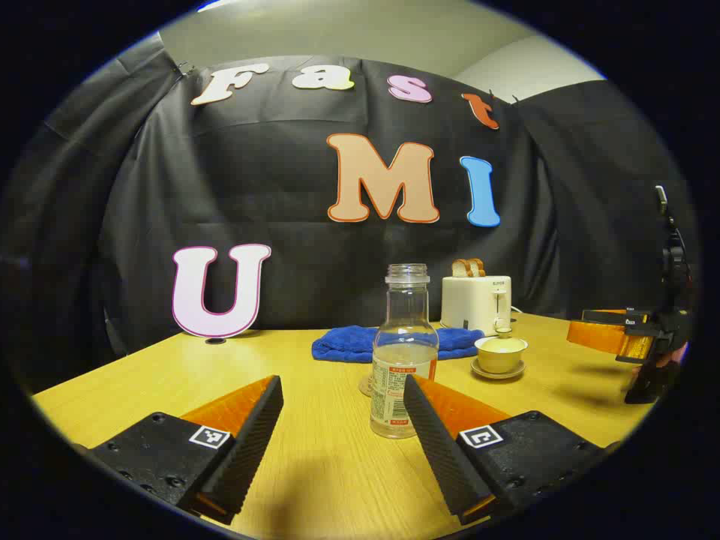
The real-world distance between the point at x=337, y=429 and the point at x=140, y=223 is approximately 83.5 centimetres.
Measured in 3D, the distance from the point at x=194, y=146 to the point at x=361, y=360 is 86.2 centimetres.
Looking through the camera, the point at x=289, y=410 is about 23.1 centimetres away.
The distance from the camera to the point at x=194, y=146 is 55.1 centimetres.
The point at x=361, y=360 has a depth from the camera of 39.8 centimetres.
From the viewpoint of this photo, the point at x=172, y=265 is 53.9 centimetres away.
